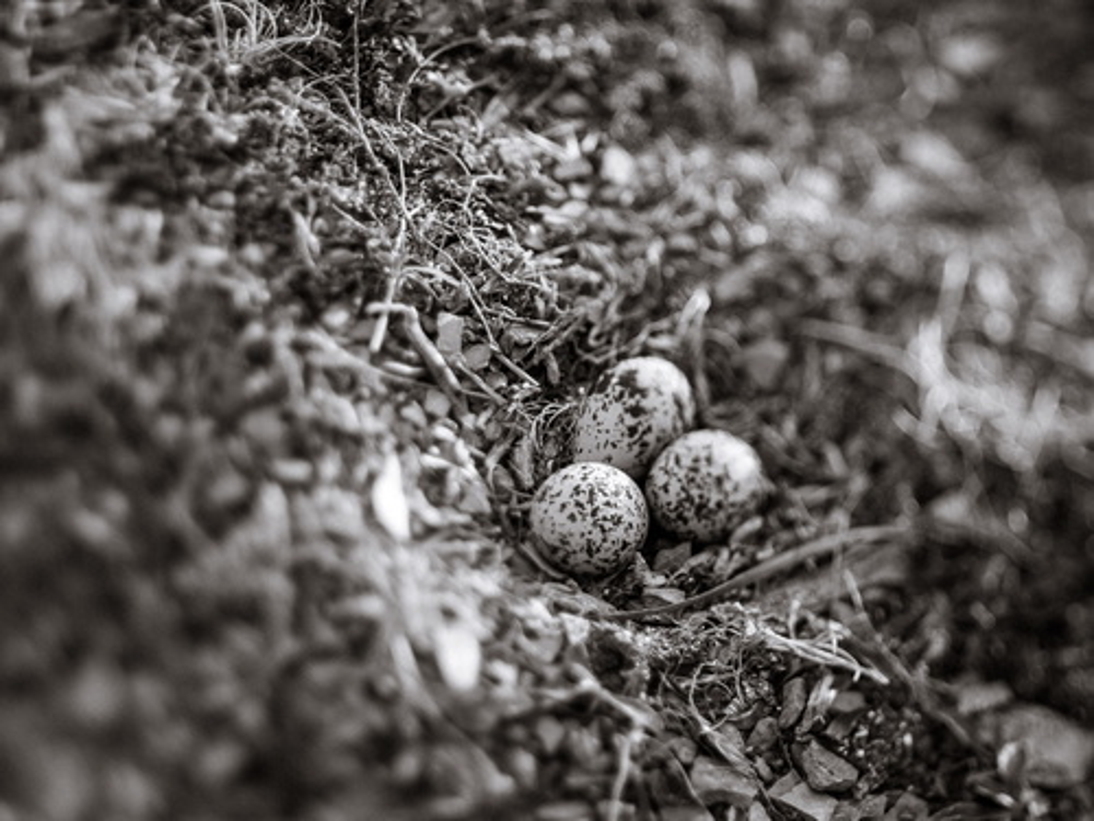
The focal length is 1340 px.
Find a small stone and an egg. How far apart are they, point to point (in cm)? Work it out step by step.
Small stone: pixel (723, 784), depth ≈ 31.9 cm
Egg: pixel (633, 414), depth ≈ 35.3 cm
Offset in the image plane ≈ 9.0 cm
Depth offset = 35.3 - 31.9 = 3.4 cm
Distance = √(offset in the image plane² + depth offset²) = √(9.0² + 3.4²) = 9.6 cm
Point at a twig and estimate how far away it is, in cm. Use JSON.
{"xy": [769, 570], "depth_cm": 35.5}
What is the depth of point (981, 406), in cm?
42.7
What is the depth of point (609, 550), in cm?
33.7
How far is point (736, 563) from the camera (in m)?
0.357
